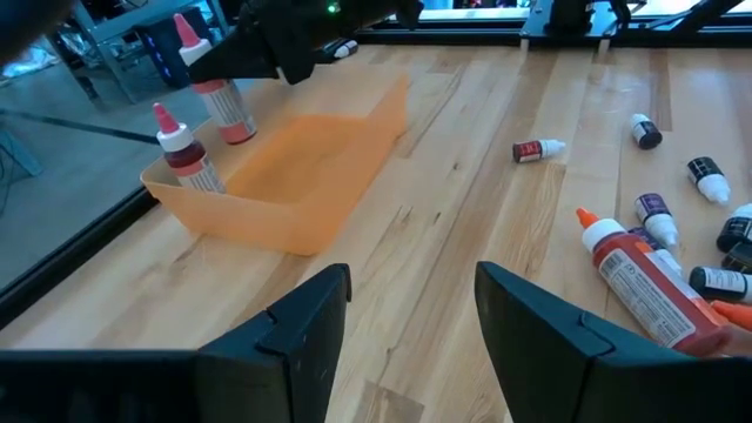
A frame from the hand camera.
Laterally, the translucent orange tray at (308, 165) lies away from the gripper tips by 9.1 centimeters left.
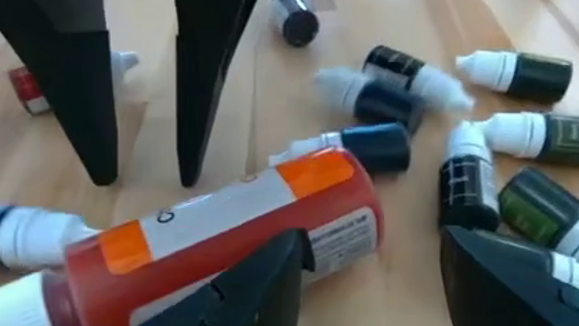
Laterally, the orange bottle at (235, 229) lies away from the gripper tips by 3.3 centimeters left.
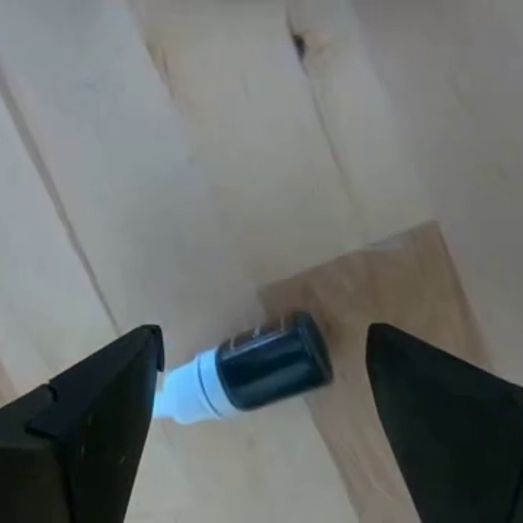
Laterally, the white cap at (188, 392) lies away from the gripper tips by 1.9 centimeters left.
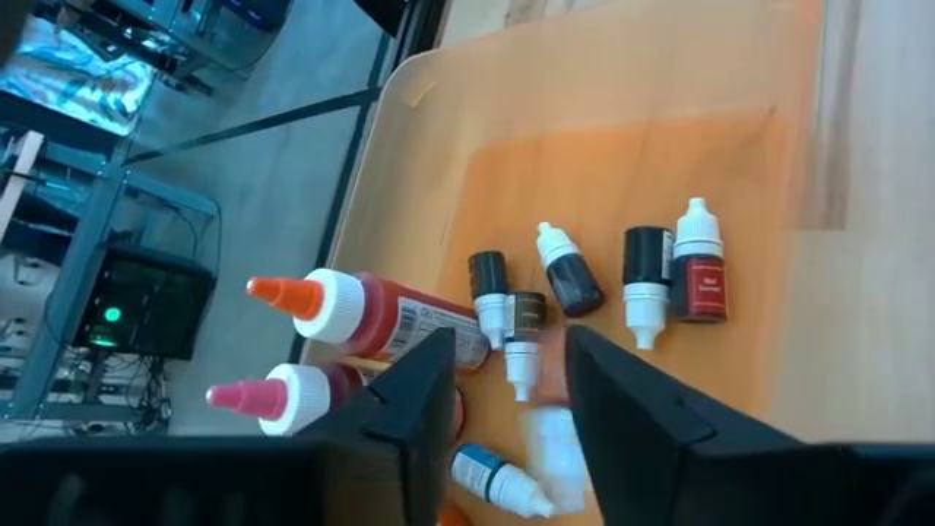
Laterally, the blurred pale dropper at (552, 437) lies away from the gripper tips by 2.5 centimeters right.
